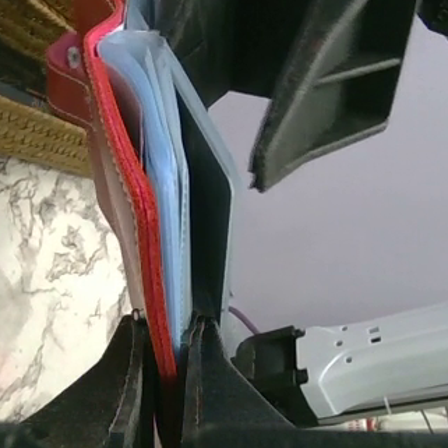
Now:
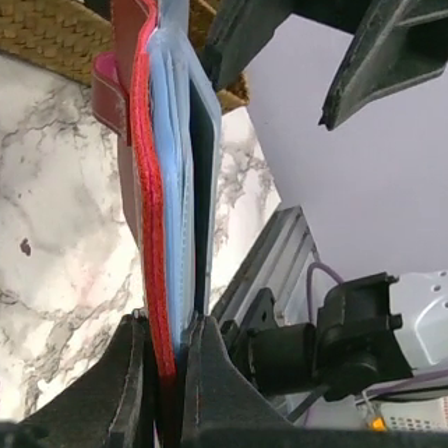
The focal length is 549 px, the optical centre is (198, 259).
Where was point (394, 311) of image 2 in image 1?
[300, 366]
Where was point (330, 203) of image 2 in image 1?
[241, 240]
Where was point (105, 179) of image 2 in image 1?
[15, 249]
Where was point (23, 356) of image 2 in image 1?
out of view
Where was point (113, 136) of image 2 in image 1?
[23, 201]
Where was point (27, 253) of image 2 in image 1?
out of view
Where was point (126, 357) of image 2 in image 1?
on the gripper
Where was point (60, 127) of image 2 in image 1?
out of view
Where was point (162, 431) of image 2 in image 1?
on the gripper
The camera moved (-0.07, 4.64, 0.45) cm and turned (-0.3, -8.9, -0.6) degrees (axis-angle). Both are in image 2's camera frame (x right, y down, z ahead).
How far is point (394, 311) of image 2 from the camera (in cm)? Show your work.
Match in image 1: (300, 366)
Lens distortion: small
Without the rotation = (300, 366) rotated by (0.3, 8.9, 0.6) degrees = (390, 369)
Parallax in y = 369 - 311 = 58 px
Pixels from centre = 369 - 259 = 110 px
Depth = (focal length * move down - pixels from centre * move ahead) / parallax = (549 * 4.64 - 110 * 0.45) / 58 = (2547.36 - 49.5) / 58 = 2497.86 / 58 = 43.1 cm
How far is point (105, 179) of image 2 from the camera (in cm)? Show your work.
Match in image 1: (15, 249)
Lens distortion: small
Without the rotation = (15, 249) rotated by (0.3, 8.9, 0.6) degrees = (106, 245)
Parallax in y = 245 - 179 = 66 px
Pixels from centre = 245 - 259 = -14 px
Depth = (focal length * move down - pixels from centre * move ahead) / parallax = (549 * 4.64 - (-14) * 0.45) / 66 = (2547.36 - (-6.3)) / 66 = 2553.66 / 66 = 38.7 cm
